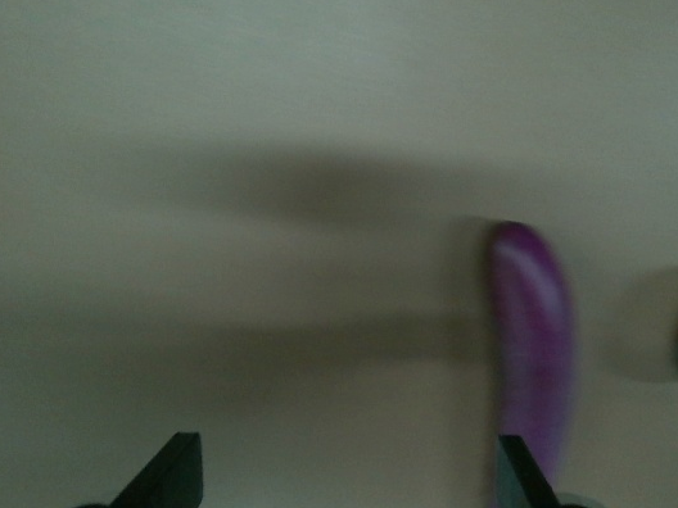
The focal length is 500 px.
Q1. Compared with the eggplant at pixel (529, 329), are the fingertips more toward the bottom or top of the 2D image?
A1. bottom

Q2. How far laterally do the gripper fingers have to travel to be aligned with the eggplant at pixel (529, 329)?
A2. 87 mm right

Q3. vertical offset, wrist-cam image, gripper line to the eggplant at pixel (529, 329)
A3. 16 mm up

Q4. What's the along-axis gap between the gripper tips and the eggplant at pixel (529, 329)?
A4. approx. 96 mm

